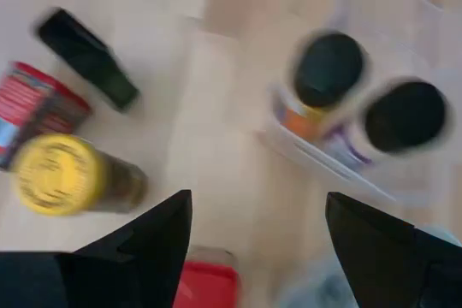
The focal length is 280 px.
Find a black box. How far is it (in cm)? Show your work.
Location: (86, 58)
Endpoints: (77, 72), (103, 43)
Apparent span = √((103 − 77)² + (72 − 43)²) = 39 px
True span ≈ 3.0 cm
Depth = focal length × true span ÷ apparent span = 280 × 3.0 ÷ 39 = 21.5 cm
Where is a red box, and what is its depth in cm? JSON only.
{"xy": [16, 111], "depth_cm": 21.0}
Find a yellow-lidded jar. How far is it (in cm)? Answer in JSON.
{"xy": [59, 174], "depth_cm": 16.0}
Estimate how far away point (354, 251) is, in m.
0.084
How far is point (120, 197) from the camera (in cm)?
20.6
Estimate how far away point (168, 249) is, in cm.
7.9
